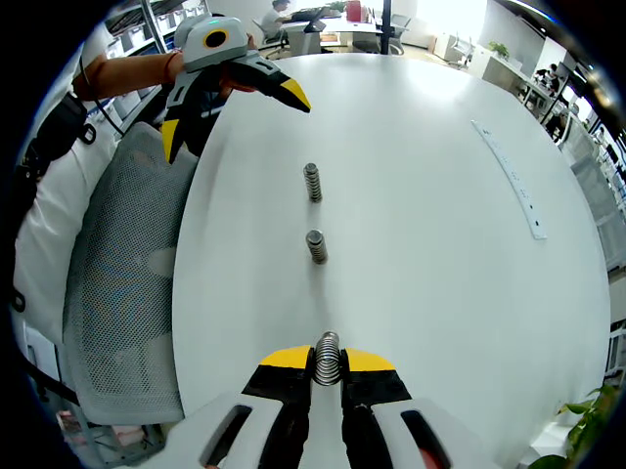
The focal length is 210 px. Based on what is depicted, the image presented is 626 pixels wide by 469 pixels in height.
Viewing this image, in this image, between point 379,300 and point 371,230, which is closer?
point 379,300

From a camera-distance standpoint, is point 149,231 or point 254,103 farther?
point 254,103

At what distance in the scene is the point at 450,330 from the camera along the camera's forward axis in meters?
0.188

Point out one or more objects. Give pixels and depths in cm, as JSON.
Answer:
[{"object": "spring", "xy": [329, 356], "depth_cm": 10.1}, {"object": "end pin", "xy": [313, 182], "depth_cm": 21.5}]

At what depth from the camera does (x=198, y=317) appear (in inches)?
8.30

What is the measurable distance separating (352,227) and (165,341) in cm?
29.7

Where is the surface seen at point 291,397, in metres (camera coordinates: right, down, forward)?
(-0.011, 0.053, 0.060)

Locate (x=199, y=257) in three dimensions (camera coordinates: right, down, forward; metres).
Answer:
(-0.160, 0.010, 0.237)

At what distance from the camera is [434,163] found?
26.6 centimetres

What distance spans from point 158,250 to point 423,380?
38.8cm

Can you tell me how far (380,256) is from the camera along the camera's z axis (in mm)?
223

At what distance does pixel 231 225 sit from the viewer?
24.9 centimetres

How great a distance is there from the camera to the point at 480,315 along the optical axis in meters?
0.189

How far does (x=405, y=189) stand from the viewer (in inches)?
9.89

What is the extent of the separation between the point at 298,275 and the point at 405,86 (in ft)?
1.649

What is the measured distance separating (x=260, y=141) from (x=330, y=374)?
34.0cm

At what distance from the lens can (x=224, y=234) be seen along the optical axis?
9.64 inches

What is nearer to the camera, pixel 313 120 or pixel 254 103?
pixel 313 120
